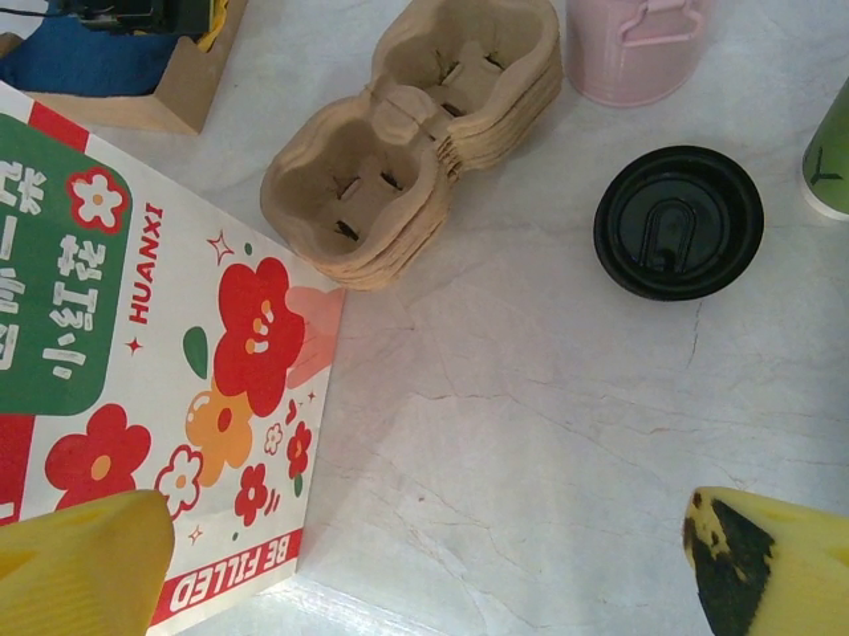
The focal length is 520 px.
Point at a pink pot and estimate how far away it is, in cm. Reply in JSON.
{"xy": [630, 45], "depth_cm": 31.3}
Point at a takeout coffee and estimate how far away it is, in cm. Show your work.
Position in the image: (677, 220)
Opposite edges: (678, 146), (678, 300)
Size in the image = 300 - 146 = 154 px
Real size ≈ 8.9 cm
Distance = focal length * real size / size in the image = 520 * 8.9 / 154 = 30.1 cm
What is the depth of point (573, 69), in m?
0.369
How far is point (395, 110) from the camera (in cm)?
32.1
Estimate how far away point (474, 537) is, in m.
0.334
